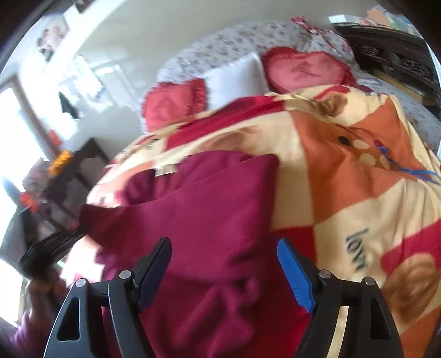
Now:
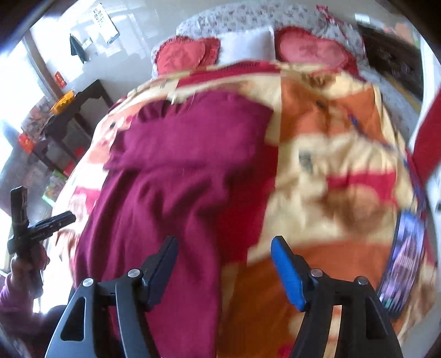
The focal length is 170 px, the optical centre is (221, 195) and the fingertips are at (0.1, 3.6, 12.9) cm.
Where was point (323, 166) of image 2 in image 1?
[377, 248]
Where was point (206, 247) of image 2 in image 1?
out of view
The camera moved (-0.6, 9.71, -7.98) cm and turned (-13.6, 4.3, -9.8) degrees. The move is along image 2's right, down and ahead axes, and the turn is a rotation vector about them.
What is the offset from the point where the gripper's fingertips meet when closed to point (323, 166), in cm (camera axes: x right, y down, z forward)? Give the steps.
Match in image 1: (377, 248)
Lens distortion: too large to triangulate
Depth by eye: about 22.6 cm
Right of the camera: about 15.7 cm
Down from the camera: about -4.5 cm
Offset = (right, down, depth) - fingertips = (15.7, -4.5, 22.6) - (0.1, 3.6, 12.9) = (15.6, -8.1, 9.7) cm
Would closing now pinch that exact spot? no
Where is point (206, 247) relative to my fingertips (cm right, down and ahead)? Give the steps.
Match in image 1: out of view, so can't triangulate
Depth by eye: about 19.8 cm
Right of the camera: about -1.9 cm
Down from the camera: about 6.3 cm
Offset = (right, down, depth) - fingertips = (-1.9, 6.3, 19.8) - (0.1, 3.6, 12.9) = (-2.0, 2.7, 6.9) cm
Would closing now pinch that exact spot? no
